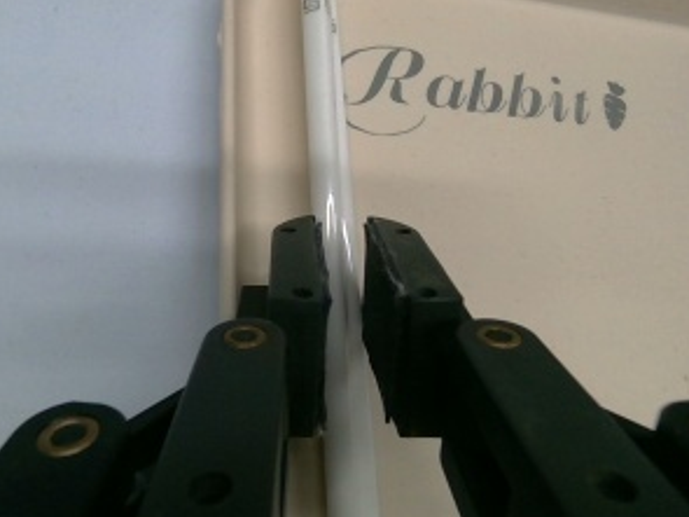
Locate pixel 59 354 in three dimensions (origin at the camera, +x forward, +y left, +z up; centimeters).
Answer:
(9.6, 5.7, -1.9)

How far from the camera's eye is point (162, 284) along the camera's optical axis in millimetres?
108

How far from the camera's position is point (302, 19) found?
0.468 ft

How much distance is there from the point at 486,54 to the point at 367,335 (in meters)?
0.11

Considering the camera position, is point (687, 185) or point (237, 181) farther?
point (687, 185)

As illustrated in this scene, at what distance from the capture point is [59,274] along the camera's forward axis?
0.10m

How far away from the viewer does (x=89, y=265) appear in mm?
104

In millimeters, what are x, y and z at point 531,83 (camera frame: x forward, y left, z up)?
(162, -58, 54)

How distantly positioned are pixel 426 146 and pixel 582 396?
0.09 metres

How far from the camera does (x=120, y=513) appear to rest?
0.178 feet

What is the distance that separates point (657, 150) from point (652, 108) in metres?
0.02

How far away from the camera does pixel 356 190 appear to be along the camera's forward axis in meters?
0.13

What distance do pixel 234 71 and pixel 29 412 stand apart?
86 millimetres

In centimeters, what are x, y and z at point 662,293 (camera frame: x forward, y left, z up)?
(14.7, -8.8, -1.0)

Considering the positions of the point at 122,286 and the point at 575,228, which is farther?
the point at 575,228

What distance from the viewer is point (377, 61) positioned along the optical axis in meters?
0.15

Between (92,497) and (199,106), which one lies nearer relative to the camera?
(92,497)

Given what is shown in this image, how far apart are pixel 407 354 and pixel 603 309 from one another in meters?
0.08

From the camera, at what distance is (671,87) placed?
18.2cm

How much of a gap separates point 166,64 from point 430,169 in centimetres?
7.5

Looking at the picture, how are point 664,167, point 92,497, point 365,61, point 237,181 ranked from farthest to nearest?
point 664,167, point 365,61, point 237,181, point 92,497

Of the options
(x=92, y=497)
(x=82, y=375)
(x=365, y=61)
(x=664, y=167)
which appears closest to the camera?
(x=92, y=497)

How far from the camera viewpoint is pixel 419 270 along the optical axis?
3.28 inches
